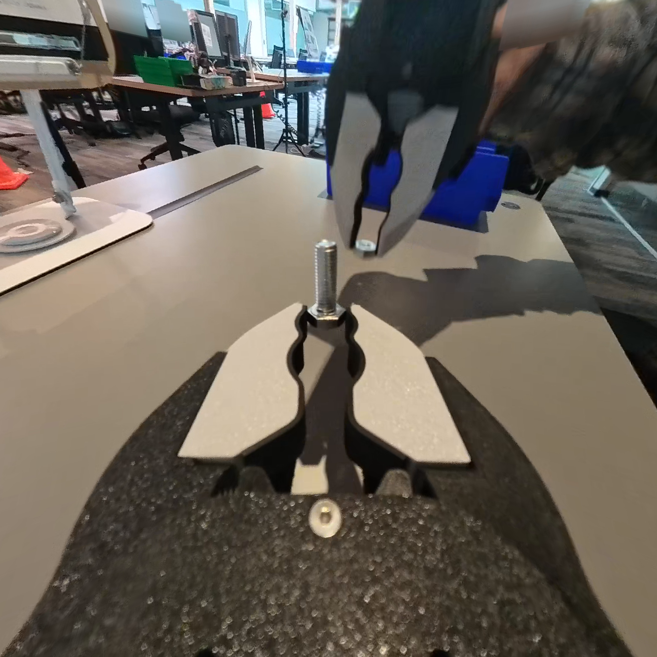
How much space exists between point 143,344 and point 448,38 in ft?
0.94

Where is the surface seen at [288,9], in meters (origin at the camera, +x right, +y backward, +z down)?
(-0.718, -4.967, -5.750)

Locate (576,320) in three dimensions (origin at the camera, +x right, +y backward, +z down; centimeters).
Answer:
(26.6, -29.5, -0.9)

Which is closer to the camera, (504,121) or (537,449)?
(537,449)

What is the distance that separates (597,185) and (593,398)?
432.7cm

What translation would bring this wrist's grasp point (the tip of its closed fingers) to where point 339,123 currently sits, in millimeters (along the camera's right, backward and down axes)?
(8, -31, -120)

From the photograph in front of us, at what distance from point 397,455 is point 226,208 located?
1.535 ft

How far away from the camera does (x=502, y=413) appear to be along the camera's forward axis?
0.682 feet

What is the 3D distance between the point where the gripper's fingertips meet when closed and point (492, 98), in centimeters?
18.9

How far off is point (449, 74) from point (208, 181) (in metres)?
0.49

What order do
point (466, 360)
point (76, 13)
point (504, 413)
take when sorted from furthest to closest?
point (76, 13) > point (466, 360) > point (504, 413)

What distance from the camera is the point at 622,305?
161.1 cm

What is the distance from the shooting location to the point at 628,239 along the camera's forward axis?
2340 millimetres

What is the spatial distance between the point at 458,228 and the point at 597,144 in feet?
0.71

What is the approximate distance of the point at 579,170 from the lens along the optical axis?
3.85 m

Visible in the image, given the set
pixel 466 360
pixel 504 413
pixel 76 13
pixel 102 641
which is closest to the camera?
pixel 102 641

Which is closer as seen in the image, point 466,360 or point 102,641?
point 102,641

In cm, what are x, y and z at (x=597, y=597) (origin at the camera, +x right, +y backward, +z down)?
(13.3, -13.6, 13.3)

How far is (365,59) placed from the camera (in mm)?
155

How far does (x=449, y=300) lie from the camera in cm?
30.6

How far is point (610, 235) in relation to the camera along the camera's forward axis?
2.37m

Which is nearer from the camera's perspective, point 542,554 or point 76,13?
point 542,554

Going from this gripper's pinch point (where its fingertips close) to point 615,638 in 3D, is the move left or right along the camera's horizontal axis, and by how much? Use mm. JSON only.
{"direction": "right", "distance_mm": 43}

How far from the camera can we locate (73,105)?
12.131ft

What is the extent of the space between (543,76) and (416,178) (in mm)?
137

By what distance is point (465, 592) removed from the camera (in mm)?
42

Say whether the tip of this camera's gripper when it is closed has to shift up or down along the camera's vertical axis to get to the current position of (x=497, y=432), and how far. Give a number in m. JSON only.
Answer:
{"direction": "down", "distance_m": 0.036}
